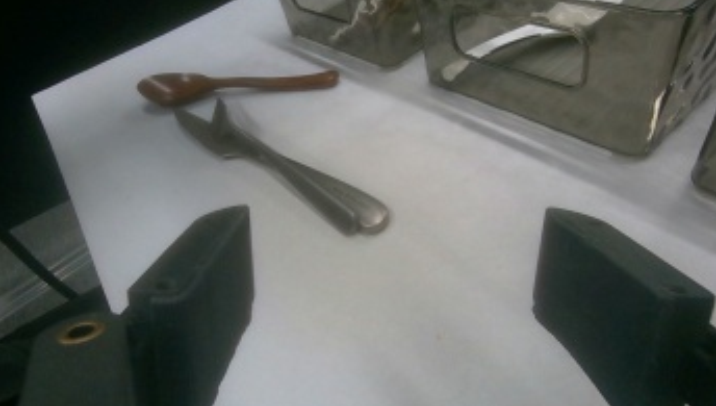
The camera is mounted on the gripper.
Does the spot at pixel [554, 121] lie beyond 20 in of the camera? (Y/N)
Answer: N
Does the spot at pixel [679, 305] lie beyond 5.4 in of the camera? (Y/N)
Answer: N
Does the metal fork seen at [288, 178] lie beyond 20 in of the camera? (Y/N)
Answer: N
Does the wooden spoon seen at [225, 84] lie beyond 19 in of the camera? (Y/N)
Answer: N
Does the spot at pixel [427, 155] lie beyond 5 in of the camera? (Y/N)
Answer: Y
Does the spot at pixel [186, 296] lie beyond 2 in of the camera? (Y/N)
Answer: Y
